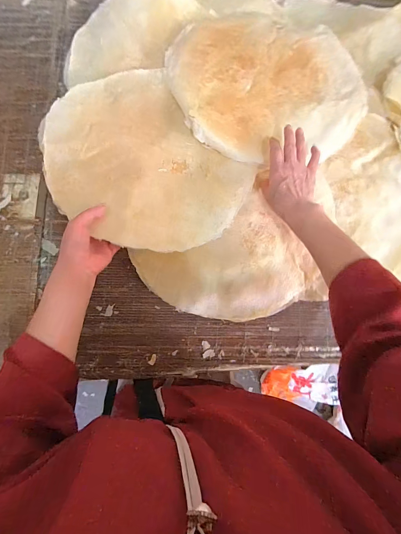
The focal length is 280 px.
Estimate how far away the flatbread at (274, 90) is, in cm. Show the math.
Endpoints: (169, 86), (366, 88)
Real span ≈ 36.4 cm
Apparent span = √((366 - 169)² + (88 - 86)²) = 197 px
Distance from the camera = focal length × real span / apparent span = 280 × 36.4 / 197 = 51.7 cm
